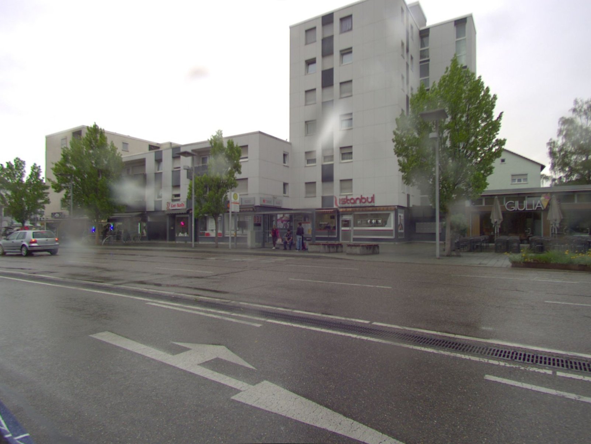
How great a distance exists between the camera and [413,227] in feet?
107

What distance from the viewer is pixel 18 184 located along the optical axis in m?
40.5

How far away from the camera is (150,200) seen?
123 feet

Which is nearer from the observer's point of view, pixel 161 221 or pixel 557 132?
pixel 161 221

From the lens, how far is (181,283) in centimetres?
997

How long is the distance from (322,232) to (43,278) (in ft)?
78.3

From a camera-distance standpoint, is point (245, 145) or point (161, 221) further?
point (161, 221)

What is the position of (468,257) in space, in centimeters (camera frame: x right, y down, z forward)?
(800, 158, 1732)

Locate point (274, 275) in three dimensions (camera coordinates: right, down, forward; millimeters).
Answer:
(-649, 1603, 11339)

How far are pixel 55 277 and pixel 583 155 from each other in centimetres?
7096

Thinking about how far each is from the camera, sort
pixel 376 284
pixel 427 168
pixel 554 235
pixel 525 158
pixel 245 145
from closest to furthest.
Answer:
pixel 376 284
pixel 427 168
pixel 554 235
pixel 245 145
pixel 525 158

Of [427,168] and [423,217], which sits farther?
[423,217]

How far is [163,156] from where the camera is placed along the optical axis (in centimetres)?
3647

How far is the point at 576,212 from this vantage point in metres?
28.6

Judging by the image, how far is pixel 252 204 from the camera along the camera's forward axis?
3039 centimetres

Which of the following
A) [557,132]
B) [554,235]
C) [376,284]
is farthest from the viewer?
[557,132]

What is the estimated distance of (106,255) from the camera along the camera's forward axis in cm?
2060

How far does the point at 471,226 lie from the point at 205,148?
77.4 ft

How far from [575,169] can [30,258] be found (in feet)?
225

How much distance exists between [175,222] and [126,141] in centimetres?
2349

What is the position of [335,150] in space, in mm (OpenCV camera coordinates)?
(3491, -6039, 32202)

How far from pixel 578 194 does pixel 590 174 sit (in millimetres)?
39872

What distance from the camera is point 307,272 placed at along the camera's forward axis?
12103mm
